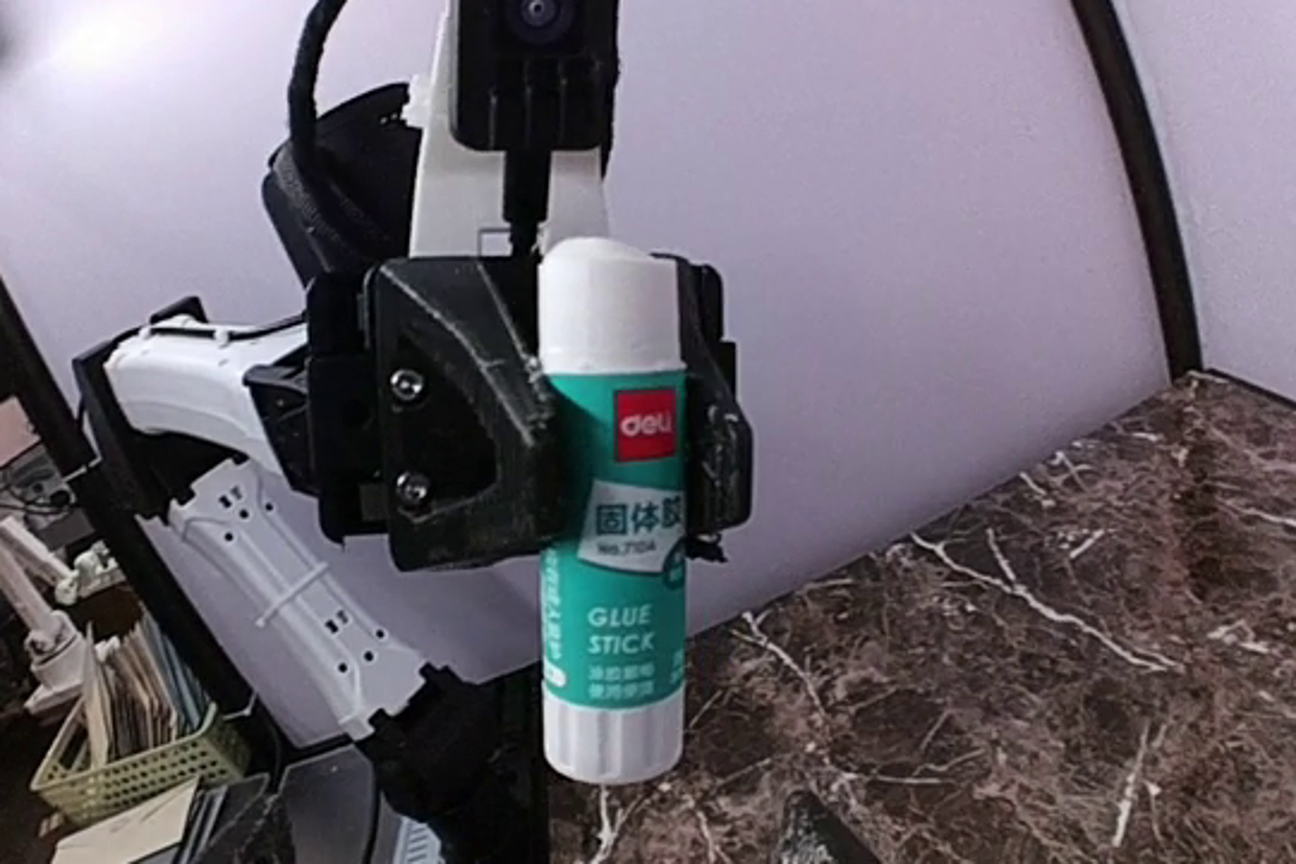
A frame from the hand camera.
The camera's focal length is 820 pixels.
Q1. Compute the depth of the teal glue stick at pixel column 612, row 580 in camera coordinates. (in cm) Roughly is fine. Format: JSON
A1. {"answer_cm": 12}

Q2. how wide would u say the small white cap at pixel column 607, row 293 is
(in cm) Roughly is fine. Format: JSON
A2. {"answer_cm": 2}

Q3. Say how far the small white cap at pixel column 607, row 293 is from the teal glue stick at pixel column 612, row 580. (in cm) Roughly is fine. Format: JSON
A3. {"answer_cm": 4}

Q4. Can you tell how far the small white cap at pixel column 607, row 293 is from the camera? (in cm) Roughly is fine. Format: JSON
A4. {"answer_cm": 11}

